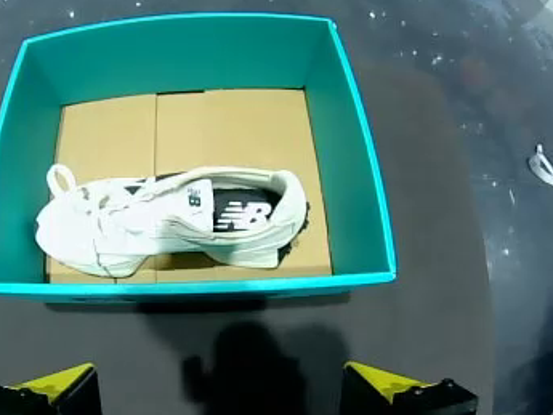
What depth does the camera see pixel x=250, y=85 at? In mm, please. No need to be exact.
463 millimetres
what depth is pixel x=452, y=50 at
In mm, please. No need to be exact.
626 millimetres
Along the viewing direction, how far away is pixel x=173, y=229? In mm, please. No need to be exact.
281 millimetres
How far from the camera would you say pixel x=448, y=318 is? In mm, please. No need to be exact.
421 millimetres
Pixel x=409, y=266 and pixel x=172, y=223: distance? In mm, please. No need to be exact.
317 millimetres
Give me the range from the camera to pixel x=409, y=266. In mm, please. No need to be exact.
433 millimetres
So how far away from us is pixel x=172, y=223 in this picture? In mm, please. No need to be exact.
282 millimetres
In this picture, how far from the camera is pixel x=448, y=53? In mm, please. No need to be exact.
615 millimetres
